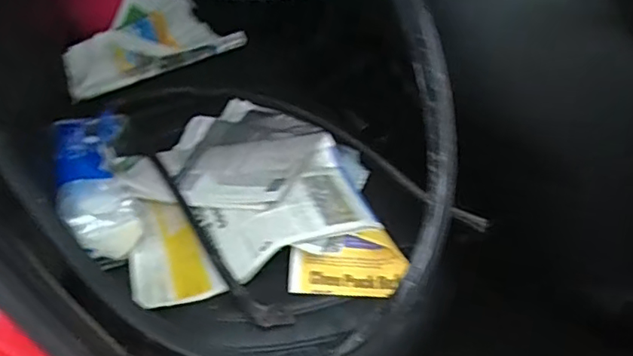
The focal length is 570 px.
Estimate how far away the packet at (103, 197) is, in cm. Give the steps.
Endpoints: (87, 118), (109, 263)
Physical size: about 17.2 cm
Size in the image = sqrt((109 - 87)^2 + (263 - 118)^2) = 147 px
Depth = focal length * physical size / size in the image = 570 * 17.2 / 147 = 66.7 cm
